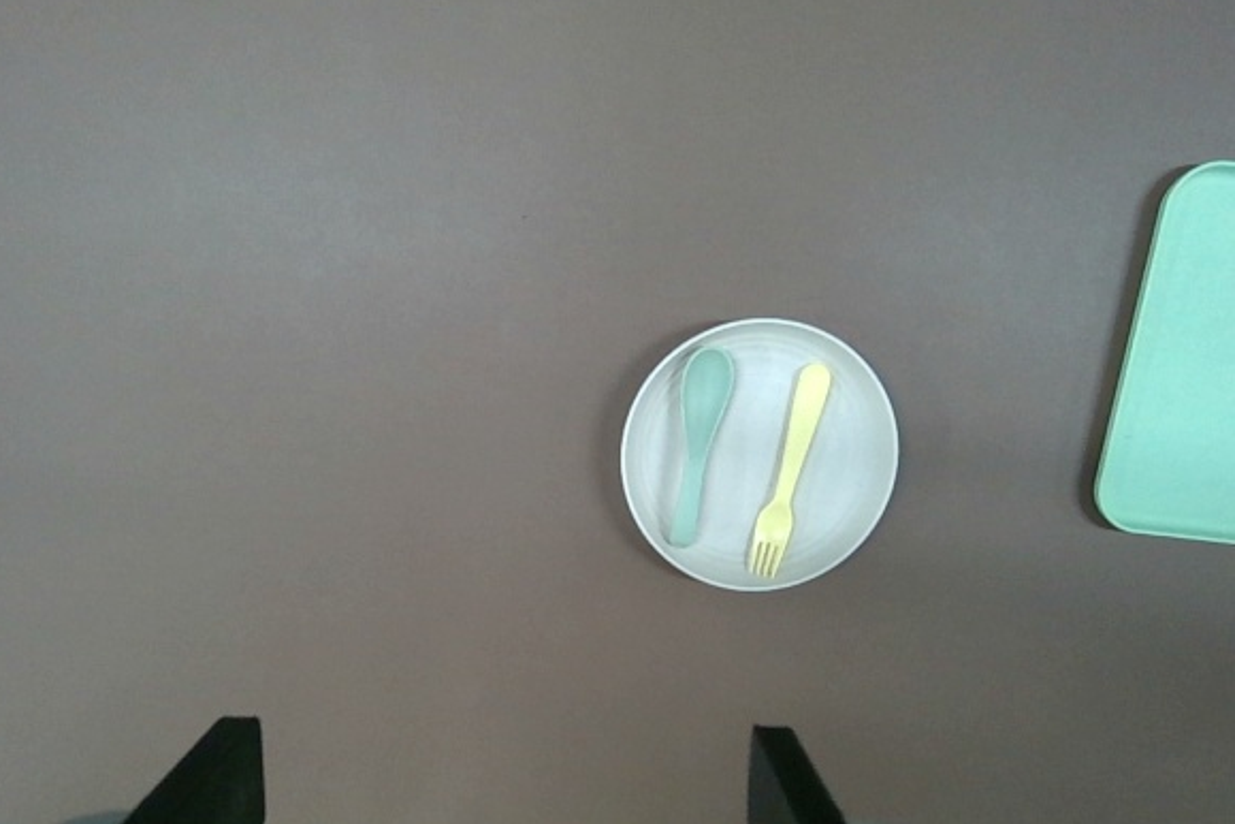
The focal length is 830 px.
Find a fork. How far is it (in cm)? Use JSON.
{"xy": [773, 530], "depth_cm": 61.9}
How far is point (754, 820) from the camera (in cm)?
14.7
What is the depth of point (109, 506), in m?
0.636
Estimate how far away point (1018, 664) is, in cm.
64.2
